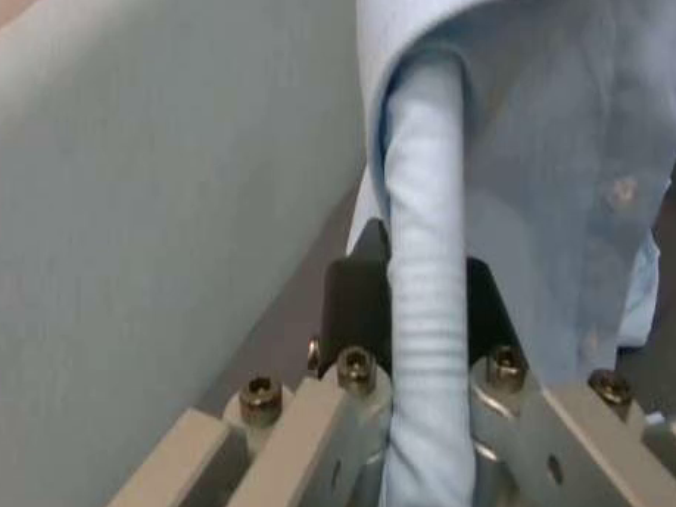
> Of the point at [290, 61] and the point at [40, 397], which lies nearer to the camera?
the point at [40, 397]
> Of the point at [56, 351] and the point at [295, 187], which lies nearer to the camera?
the point at [56, 351]
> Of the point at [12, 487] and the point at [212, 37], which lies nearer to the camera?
the point at [12, 487]
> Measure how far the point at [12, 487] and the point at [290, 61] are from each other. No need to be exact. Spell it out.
five hundred twelve millimetres
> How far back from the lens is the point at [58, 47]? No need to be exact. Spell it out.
four hundred ninety-nine millimetres
